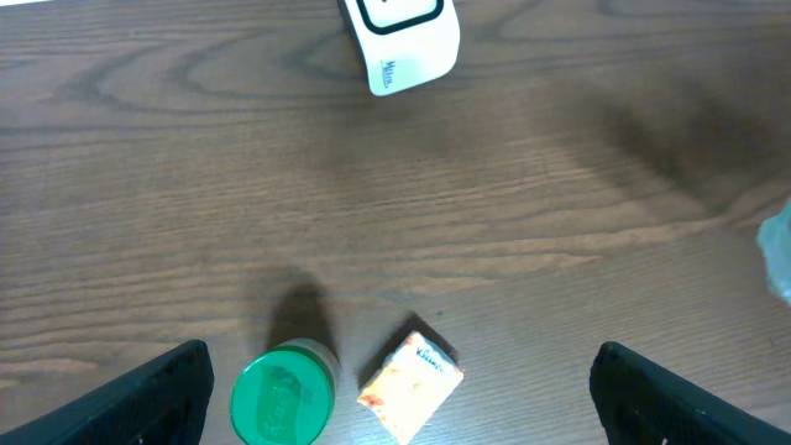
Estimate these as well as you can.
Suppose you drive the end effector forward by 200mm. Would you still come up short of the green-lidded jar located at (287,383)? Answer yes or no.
no
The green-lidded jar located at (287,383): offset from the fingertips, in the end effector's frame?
left by 2.8in; down by 5.3in; forward by 4.5in
